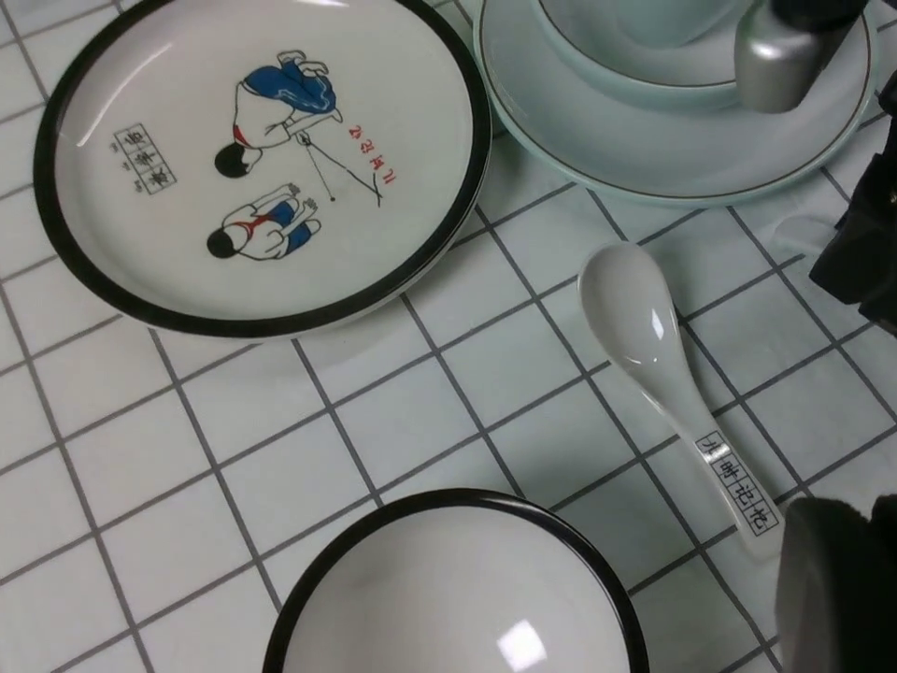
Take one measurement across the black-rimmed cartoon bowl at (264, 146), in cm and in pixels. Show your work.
Real size ~ 18.2 cm
Opposite edges: (35, 169), (484, 169)
Apparent size = 484 - 35 = 449 px
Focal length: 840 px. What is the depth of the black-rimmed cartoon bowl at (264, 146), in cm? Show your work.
Depth = focal length * real size / apparent size = 840 * 18.2 / 449 = 34.0 cm
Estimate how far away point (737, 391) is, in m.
0.34
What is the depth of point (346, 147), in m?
0.37
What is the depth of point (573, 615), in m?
0.27
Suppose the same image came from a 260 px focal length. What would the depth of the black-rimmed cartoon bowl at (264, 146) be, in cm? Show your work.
Depth = focal length * real size / apparent size = 260 * 18.2 / 449 = 10.5 cm
